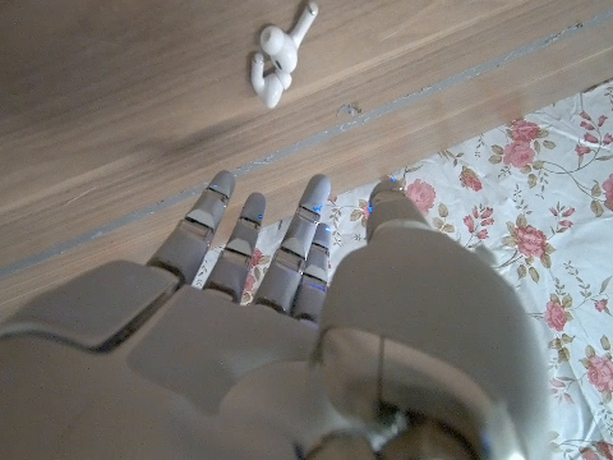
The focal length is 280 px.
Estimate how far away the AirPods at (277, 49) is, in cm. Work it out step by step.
True size ≈ 2.3 cm
Edges: (259, 43), (297, 57)
Size in pixels = √((297 - 259)² + (57 - 43)²) = 40 px
Depth = focal length · true size / size in pixels = 280 · 2.3 / 40 = 16.1 cm
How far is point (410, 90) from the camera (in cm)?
27.0
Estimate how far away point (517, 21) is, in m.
0.236
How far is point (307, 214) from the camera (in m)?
0.148
